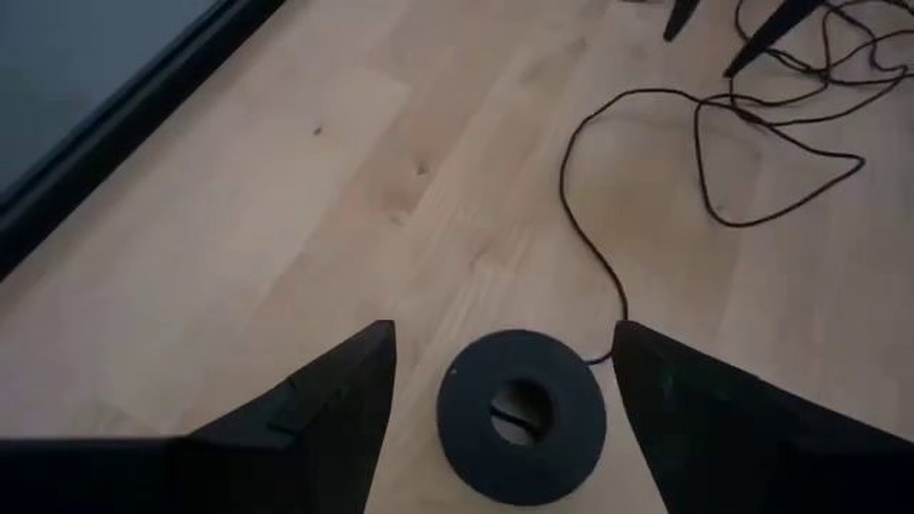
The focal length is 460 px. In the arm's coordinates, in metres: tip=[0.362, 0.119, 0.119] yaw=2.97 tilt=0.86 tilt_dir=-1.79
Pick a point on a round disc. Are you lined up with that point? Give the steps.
Round disc: pixel (471, 443)
Where the gripper would land, going straight down: (476, 415)
Error right in the image ≈ -0.002 m
Error up in the image ≈ -0.011 m
Image right, in the arm's axes = (cos(yaw), sin(yaw)) = (cos(2.97), sin(2.97)) = (-0.985, 0.171)
Image up, in the arm's axes = (-sin(yaw), cos(yaw)) = (-0.171, -0.985)
Move = error right · image right + error up · image up = -0.002 · (-0.985, 0.171) + (-0.011) · (-0.171, -0.985) = (0.004, 0.010) m
Target = tip + move = (0.362, 0.119) + (0.004, 0.010) = (0.366, 0.129) m
Distance to move = √(0.004² + 0.010²) = 0.011 m
Lined up (within 0.02 m)? 0.011 < 0.02, so yes
